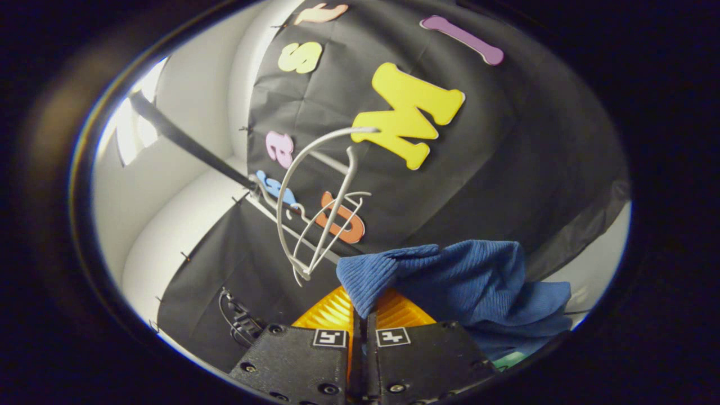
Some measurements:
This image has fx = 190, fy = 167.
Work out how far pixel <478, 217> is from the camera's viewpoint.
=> ~0.559 m
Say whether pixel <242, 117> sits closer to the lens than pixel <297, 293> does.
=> No
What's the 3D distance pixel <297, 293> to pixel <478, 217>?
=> ~1.197 m
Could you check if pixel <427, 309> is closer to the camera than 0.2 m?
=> Yes
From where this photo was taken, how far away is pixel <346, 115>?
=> ~0.592 m
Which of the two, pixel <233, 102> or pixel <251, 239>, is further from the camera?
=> Pixel <233, 102>
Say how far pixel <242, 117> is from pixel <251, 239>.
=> ~1.490 m
